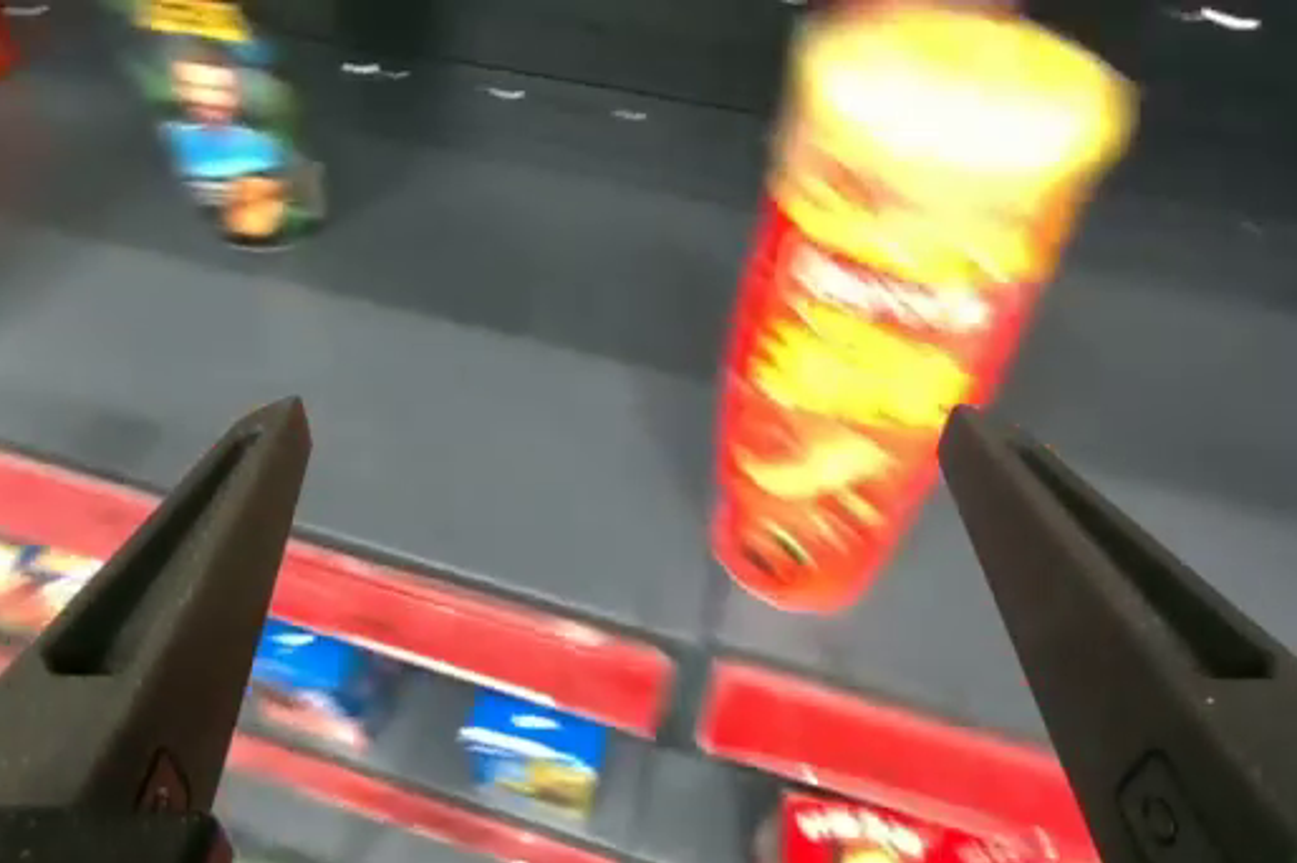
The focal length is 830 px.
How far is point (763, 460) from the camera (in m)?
0.297
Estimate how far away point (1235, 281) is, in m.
0.456
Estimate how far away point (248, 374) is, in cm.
40.4
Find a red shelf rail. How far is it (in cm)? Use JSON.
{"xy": [556, 659], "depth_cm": 35.1}
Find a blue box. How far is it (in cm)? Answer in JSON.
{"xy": [533, 745], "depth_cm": 55.7}
